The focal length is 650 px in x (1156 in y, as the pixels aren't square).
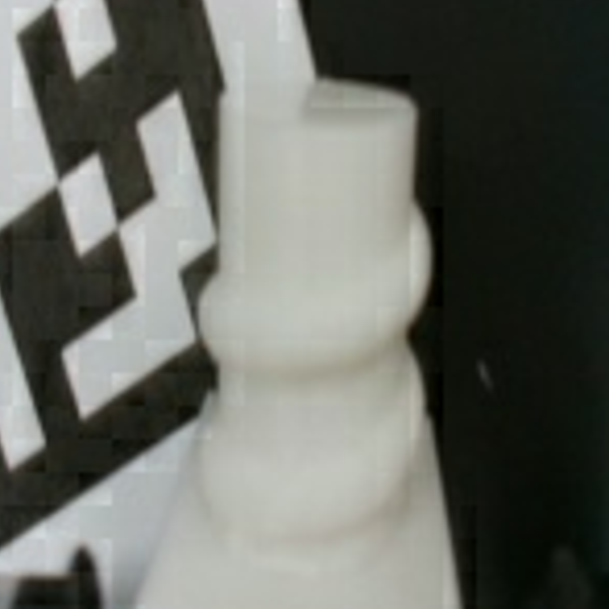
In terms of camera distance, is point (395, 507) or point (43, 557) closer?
point (395, 507)

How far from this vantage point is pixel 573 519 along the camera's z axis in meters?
0.089

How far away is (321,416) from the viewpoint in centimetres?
6.4

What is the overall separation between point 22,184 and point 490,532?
68 millimetres

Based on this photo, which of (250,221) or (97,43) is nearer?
(250,221)

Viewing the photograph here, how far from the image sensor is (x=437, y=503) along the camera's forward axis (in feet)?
0.245

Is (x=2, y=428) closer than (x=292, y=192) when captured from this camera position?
No

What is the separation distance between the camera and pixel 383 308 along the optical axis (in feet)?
0.210

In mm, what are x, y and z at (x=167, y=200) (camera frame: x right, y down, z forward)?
(-18, -8, 85)

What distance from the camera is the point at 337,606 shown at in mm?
62

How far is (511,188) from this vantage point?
0.269ft

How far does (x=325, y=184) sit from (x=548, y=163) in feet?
0.115

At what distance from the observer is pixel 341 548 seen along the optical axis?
0.064 meters

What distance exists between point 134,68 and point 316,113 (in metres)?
0.030

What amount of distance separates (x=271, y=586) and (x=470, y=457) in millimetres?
36

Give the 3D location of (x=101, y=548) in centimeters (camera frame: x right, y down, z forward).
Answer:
(-2.9, 2.0, 9.5)

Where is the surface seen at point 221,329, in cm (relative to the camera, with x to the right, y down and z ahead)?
(-0.8, 0.1, 6.4)

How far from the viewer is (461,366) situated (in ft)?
0.283

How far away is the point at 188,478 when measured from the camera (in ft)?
0.240

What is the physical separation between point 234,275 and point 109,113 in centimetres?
3.0
